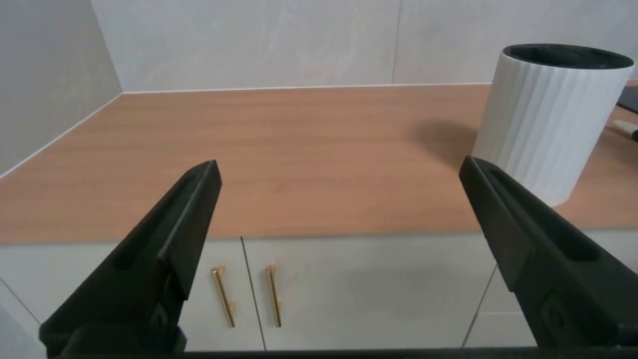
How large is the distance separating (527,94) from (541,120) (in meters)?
0.038

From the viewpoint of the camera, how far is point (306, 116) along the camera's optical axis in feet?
2.480

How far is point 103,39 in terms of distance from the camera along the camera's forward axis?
790 millimetres

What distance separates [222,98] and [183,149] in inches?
11.49

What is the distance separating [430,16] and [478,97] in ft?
0.810

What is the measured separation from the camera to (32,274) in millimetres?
507

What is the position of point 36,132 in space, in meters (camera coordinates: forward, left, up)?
(0.620, 0.555, 0.102)

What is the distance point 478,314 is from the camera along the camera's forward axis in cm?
59.9

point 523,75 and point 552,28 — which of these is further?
point 552,28

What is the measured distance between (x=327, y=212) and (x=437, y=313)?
31.4 cm

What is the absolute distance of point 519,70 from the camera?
0.403 metres

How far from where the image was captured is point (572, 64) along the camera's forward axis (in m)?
0.398

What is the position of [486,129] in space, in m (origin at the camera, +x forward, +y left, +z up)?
(0.475, -0.248, 0.082)

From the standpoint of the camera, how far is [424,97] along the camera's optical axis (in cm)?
85.9

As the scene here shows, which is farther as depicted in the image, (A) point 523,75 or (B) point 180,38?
(B) point 180,38

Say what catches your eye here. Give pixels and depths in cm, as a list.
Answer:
- cabinet handles [223,297]: 51.1 cm

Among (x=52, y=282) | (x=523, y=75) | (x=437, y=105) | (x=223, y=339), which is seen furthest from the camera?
(x=437, y=105)

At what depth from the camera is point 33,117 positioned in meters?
0.613
